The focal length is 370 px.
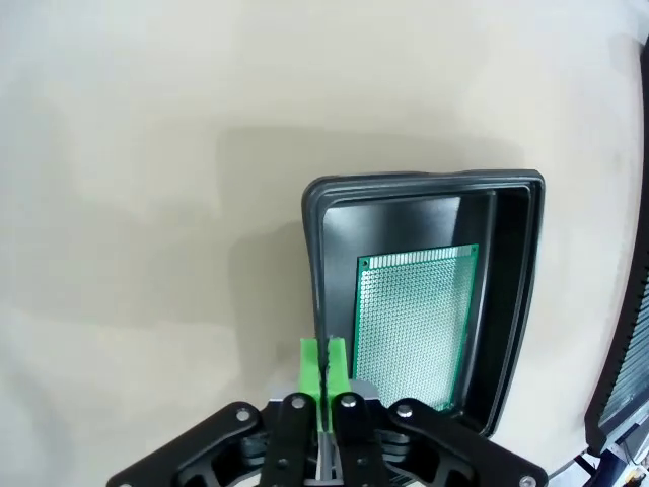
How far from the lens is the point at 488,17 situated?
0.17 meters

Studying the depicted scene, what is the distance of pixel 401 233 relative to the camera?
164 mm

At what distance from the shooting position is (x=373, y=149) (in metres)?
0.17

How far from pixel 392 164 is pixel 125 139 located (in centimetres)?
12.6

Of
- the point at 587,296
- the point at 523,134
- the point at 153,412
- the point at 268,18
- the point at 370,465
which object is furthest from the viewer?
the point at 587,296

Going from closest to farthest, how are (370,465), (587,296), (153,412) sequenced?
(370,465) → (153,412) → (587,296)

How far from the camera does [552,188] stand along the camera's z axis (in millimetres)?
212

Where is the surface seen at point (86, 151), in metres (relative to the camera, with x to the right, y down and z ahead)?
(-0.104, -0.042, 0.132)

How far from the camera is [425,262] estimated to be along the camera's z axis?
173 millimetres

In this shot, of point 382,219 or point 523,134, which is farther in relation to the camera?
point 523,134

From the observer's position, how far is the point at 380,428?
0.10 metres

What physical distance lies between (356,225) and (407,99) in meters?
0.07

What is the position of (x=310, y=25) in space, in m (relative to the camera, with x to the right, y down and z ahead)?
(-0.006, -0.101, 0.145)

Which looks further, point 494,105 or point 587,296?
point 587,296

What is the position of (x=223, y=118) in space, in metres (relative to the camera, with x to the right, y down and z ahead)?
(-0.044, -0.056, 0.147)

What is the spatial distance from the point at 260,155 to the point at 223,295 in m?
0.07

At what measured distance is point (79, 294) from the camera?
0.15 metres

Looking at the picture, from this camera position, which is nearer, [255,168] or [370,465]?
[370,465]

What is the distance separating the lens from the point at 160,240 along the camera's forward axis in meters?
0.15

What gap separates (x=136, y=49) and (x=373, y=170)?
0.12 m

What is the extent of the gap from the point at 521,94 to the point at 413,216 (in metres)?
0.11

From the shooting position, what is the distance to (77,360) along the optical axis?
15.3 centimetres

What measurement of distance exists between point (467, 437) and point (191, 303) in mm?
132
